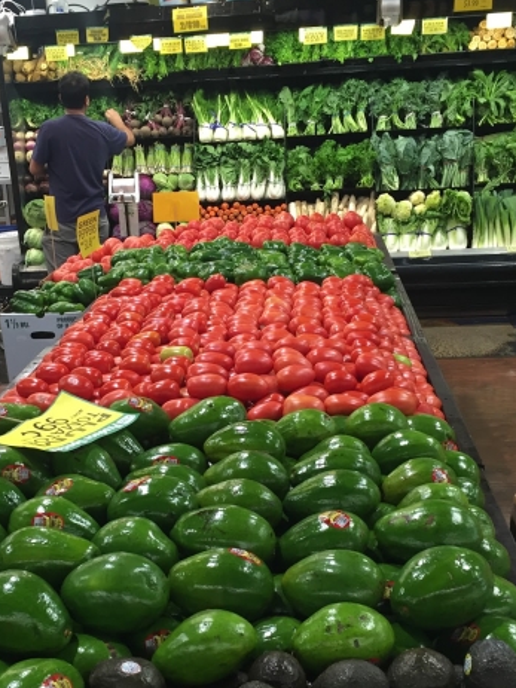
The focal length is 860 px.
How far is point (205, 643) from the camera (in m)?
1.349
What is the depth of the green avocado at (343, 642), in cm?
137.6
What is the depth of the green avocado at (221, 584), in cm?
149.2
